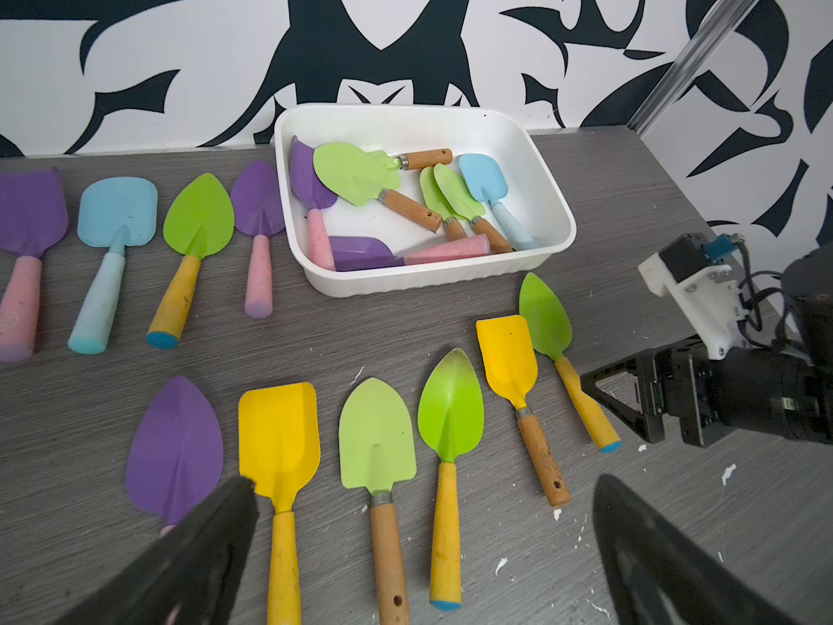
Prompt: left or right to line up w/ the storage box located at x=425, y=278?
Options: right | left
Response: right

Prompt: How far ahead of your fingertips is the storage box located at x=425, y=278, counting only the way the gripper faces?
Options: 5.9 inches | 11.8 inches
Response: 11.8 inches

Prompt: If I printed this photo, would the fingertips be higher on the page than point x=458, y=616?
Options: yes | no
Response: yes

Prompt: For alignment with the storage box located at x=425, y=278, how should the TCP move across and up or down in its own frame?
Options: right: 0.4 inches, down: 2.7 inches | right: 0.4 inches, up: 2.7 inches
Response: right: 0.4 inches, down: 2.7 inches

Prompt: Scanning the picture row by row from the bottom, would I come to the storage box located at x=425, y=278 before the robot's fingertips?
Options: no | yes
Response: no

